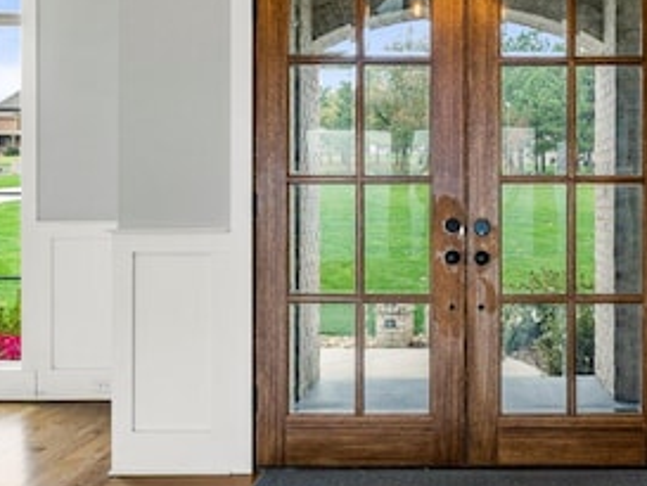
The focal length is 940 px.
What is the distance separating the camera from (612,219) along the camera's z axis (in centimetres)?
402

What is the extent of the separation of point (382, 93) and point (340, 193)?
1.59 feet

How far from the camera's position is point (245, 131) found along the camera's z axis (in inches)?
166

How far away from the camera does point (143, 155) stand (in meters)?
4.31

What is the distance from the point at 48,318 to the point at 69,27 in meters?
1.69

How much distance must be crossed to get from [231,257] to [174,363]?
21.1 inches

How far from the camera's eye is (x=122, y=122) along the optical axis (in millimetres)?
4300

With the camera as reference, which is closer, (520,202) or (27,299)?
(520,202)

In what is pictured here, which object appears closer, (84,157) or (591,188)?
(591,188)

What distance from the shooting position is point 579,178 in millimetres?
4028

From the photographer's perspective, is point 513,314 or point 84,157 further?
point 84,157

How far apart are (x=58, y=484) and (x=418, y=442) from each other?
5.02 ft

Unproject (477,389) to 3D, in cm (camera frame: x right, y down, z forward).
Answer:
(69, 65, 414)

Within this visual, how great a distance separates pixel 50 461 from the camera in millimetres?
4619

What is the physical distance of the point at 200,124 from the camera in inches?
168

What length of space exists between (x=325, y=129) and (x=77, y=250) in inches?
83.8

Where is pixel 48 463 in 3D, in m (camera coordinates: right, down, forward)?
(-1.22, 0.99, 4.58)

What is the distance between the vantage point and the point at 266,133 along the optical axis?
4.22m

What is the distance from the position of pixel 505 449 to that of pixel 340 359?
84 cm

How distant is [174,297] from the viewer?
432 centimetres

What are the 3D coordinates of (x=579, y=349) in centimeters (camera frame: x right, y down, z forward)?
(113, 48, 407)
